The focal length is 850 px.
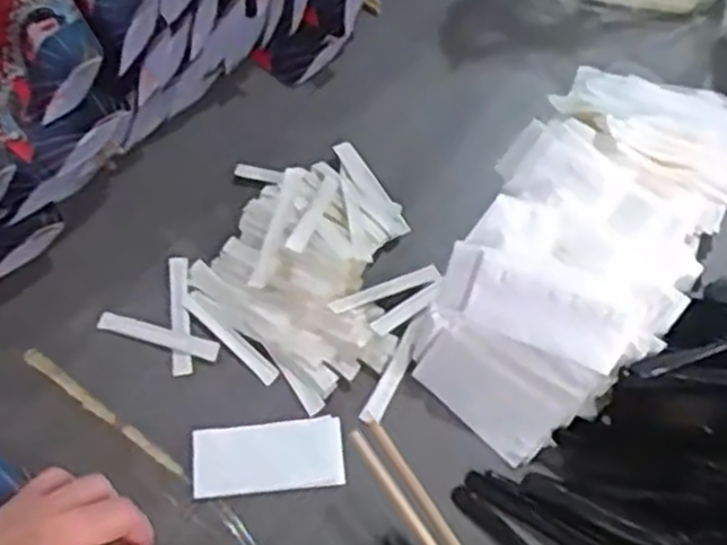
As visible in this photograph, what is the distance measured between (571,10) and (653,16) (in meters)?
0.07

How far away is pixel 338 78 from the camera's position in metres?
0.71

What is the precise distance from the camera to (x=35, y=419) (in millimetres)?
577

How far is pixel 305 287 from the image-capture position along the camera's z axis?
593 mm

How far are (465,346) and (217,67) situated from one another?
0.32 meters

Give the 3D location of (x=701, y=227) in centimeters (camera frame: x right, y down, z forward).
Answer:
(24.2, -3.2, 61.2)

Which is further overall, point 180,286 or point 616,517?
point 180,286

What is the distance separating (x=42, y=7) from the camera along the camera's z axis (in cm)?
65.9

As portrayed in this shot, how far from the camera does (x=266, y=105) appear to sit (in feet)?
2.30

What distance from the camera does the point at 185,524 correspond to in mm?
543

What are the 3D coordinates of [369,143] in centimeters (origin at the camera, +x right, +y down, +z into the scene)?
(0.5, -10.4, 68.7)

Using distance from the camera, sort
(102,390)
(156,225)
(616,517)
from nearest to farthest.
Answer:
(616,517) < (102,390) < (156,225)

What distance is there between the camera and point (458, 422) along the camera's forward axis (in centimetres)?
56.4

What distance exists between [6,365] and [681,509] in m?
0.46

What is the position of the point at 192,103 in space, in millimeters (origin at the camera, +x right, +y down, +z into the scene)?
(-141, -139, 701)

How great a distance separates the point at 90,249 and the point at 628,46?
0.48 m

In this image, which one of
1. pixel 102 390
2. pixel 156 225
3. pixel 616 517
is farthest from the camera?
pixel 156 225

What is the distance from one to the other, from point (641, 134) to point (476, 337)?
18.2 centimetres

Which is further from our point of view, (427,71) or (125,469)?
(427,71)

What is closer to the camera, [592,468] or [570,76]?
[592,468]

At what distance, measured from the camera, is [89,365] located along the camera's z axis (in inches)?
23.50

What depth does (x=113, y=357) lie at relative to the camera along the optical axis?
599 millimetres

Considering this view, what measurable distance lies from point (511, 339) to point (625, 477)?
11.2cm
